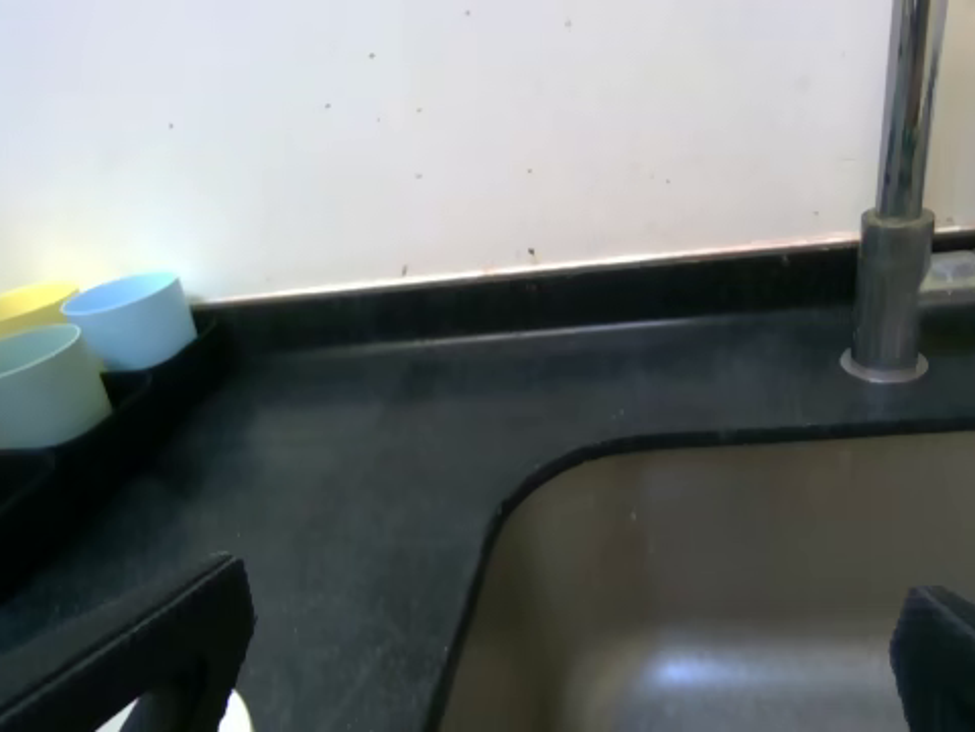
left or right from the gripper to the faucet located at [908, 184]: Right
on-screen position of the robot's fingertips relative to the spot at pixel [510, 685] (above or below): Above
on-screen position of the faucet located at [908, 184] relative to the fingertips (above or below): Above
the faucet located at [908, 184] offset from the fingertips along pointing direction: 29.7 centimetres
